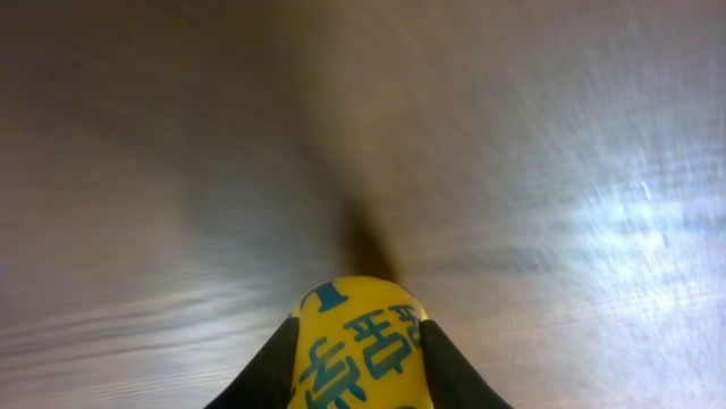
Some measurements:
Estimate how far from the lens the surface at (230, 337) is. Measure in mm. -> roughly 153 millimeters
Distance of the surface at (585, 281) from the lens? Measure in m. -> roughly 0.115 meters
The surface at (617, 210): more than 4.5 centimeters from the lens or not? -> yep
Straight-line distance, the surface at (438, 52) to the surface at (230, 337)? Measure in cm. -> roughly 13.4 centimeters
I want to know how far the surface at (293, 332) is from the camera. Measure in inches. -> roughly 3.3 inches
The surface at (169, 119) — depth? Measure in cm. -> roughly 10.8 centimeters
